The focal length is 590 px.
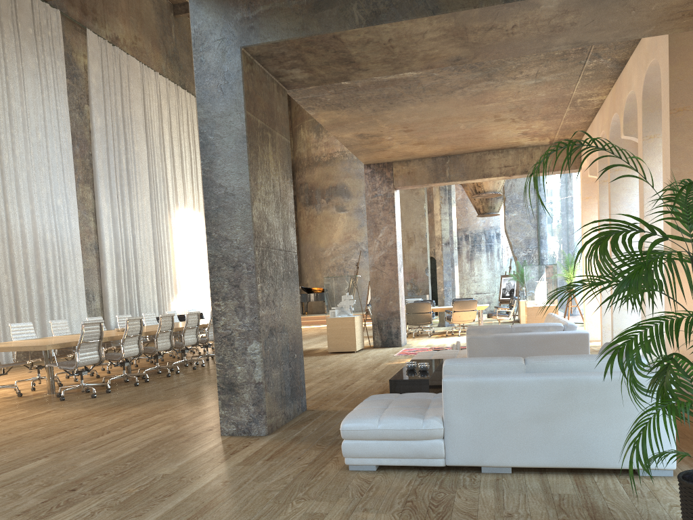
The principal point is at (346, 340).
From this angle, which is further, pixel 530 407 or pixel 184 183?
pixel 184 183

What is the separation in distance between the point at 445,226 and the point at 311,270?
10319mm

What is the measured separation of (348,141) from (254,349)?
645 cm

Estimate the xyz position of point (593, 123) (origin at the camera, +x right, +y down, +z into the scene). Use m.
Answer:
(4.13, -3.62, 9.92)

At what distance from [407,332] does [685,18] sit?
1057cm

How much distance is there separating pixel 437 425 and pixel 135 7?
19.7m

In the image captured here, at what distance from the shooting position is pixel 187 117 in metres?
21.2

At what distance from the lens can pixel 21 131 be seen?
538 inches

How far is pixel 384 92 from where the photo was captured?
26.2 ft

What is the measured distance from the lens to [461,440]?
3.80 meters

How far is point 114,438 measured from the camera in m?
5.40

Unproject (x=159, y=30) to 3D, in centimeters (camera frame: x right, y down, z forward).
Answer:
(-624, -1034, 1983)

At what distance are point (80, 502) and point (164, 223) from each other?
1697 centimetres

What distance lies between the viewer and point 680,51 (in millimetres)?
5672

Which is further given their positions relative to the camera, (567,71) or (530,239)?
(530,239)

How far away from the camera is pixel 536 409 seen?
3669 millimetres

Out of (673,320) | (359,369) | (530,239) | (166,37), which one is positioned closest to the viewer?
(673,320)

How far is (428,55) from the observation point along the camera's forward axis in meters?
5.30

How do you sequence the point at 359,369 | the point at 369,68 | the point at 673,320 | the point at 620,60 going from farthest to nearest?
the point at 359,369 > the point at 620,60 > the point at 369,68 > the point at 673,320

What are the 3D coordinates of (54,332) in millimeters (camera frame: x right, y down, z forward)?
(-4841, -127, 9859)

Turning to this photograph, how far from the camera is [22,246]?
44.5 feet

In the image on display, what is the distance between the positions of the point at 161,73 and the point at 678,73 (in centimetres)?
1813

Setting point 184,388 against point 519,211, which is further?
point 519,211
